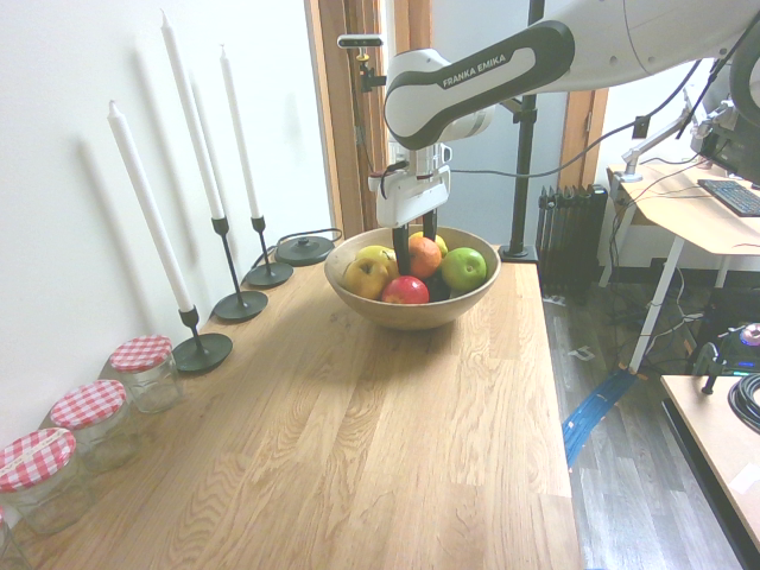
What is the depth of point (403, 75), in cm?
60.6
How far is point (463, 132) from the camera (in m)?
0.656
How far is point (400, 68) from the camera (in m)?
0.691
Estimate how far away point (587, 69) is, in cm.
49.7
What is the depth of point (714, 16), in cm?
42.7
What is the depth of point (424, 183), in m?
0.793
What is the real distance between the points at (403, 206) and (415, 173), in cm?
6.1
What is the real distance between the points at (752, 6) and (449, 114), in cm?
29.4
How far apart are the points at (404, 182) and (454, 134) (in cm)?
11.8
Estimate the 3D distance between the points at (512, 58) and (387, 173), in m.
0.255
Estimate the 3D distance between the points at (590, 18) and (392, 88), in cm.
23.9
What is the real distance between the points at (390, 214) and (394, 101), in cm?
17.5
